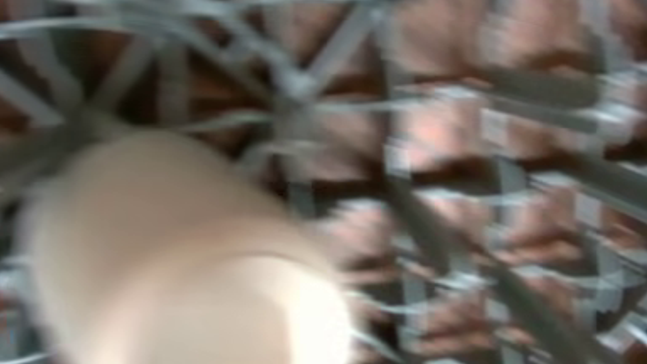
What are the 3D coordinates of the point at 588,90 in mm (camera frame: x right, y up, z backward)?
(64, 22, -132)

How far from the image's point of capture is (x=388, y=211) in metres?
0.218

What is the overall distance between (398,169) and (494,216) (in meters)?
0.041

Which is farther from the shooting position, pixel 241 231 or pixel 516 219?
pixel 516 219

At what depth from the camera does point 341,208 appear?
8.14 inches

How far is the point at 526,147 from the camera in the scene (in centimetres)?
22.0

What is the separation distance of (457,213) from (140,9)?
13.9 centimetres

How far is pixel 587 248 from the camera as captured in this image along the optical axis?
0.215 m

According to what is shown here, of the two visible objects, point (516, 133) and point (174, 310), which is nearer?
point (174, 310)

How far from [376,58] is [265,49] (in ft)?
0.134

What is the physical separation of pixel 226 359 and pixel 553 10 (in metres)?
0.176

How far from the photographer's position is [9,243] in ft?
0.644

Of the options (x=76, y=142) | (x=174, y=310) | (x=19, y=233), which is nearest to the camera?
(x=174, y=310)

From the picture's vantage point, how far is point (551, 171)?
0.213 meters

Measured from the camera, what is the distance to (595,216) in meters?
0.216

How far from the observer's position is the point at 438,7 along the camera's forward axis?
0.206 meters

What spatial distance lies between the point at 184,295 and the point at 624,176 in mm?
155

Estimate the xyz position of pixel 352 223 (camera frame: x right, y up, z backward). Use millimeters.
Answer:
(12, -17, -221)

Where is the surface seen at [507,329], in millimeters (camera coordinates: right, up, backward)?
(78, -62, -227)

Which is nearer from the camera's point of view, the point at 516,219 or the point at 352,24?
the point at 352,24

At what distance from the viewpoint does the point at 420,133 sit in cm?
21.6

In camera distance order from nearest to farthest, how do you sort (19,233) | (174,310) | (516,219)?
(174,310)
(19,233)
(516,219)

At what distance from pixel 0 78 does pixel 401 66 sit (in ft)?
0.460
